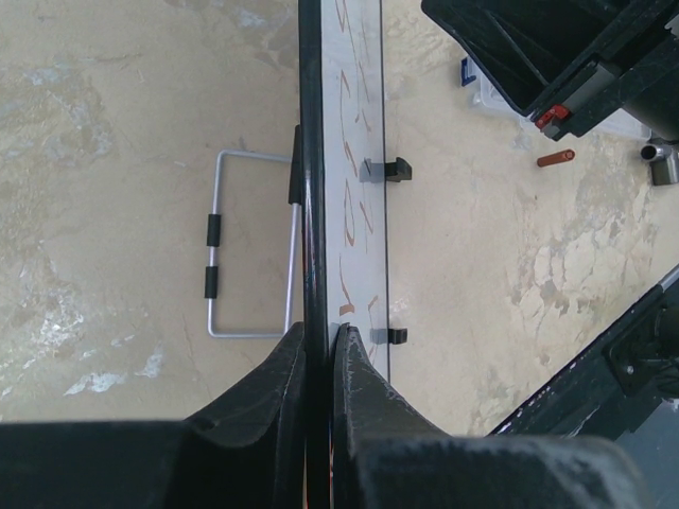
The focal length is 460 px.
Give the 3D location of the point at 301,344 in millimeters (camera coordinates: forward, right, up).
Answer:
(120, -10, -24)

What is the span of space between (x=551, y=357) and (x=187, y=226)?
1.339 ft

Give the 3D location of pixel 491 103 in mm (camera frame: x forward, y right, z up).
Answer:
(460, 155, 154)

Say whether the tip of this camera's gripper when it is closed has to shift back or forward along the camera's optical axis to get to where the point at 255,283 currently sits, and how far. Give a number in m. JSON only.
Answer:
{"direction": "forward", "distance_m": 0.239}

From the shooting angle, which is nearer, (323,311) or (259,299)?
(323,311)

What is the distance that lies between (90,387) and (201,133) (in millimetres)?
215

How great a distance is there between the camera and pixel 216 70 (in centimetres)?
38.0

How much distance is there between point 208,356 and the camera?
1.225ft

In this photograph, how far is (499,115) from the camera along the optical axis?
478 millimetres

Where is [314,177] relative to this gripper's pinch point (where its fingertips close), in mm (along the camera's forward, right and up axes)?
(-32, -2, 45)

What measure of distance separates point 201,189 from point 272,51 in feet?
0.448

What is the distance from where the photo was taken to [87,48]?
34.7cm

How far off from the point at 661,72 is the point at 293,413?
0.180 metres

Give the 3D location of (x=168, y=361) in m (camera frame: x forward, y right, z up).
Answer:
(0.363, -0.136, -0.085)

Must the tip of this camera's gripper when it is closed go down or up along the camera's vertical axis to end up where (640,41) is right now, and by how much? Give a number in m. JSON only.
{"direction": "up", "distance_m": 0.107}

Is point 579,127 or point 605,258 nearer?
point 579,127

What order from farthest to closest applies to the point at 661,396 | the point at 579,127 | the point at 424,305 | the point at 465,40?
the point at 661,396 → the point at 424,305 → the point at 465,40 → the point at 579,127

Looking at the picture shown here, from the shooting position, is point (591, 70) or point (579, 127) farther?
point (579, 127)

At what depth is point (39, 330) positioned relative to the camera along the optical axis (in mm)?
333

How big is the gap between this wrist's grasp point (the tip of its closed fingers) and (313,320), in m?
0.034

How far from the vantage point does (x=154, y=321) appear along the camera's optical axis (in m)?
0.360

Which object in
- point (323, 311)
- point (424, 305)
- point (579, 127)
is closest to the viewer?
point (323, 311)

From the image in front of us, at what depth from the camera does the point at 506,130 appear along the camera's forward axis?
0.487m

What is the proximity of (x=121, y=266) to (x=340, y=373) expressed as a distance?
30.4cm

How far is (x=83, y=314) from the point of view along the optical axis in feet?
1.124

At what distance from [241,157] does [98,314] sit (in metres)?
0.166

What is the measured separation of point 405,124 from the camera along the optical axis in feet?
1.452
